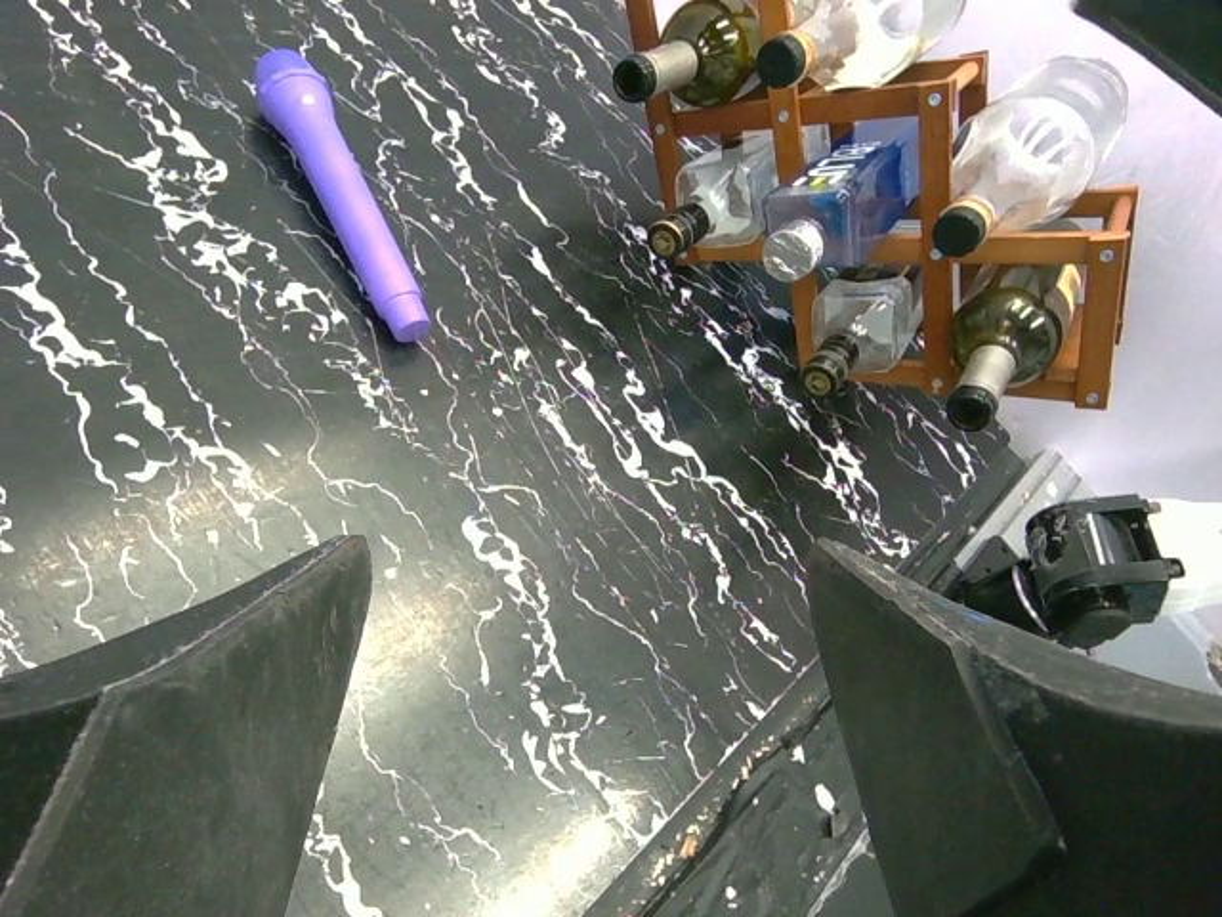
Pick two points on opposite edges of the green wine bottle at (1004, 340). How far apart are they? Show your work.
Actual size: about 7.2 cm
Edge pixels: (954, 316), (1052, 364)
Size in pixels = sqrt((1052 - 954)^2 + (364 - 316)^2) = 109 px
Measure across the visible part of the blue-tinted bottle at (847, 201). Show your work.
Actual size: about 7.4 cm
Edge pixels: (815, 161), (879, 242)
Size in pixels = sqrt((879 - 815)^2 + (242 - 161)^2) = 103 px
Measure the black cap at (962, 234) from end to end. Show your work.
Actual size: about 2.8 cm
Edge pixels: (942, 214), (976, 248)
Size in pixels = sqrt((976 - 942)^2 + (248 - 214)^2) = 48 px
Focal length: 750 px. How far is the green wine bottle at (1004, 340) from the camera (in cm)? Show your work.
Depth = focal length * actual size / size in pixels = 750 * 7.2 / 109 = 49.5 cm
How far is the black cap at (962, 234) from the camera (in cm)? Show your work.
Depth = focal length * actual size / size in pixels = 750 * 2.8 / 48 = 43.8 cm
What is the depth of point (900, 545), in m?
0.606
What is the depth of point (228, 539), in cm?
37.8
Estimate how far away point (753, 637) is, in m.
0.493
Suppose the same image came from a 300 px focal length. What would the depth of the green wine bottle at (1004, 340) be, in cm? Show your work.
Depth = focal length * actual size / size in pixels = 300 * 7.2 / 109 = 19.8 cm
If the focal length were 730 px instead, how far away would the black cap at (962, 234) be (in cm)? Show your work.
Depth = focal length * actual size / size in pixels = 730 * 2.8 / 48 = 42.6 cm
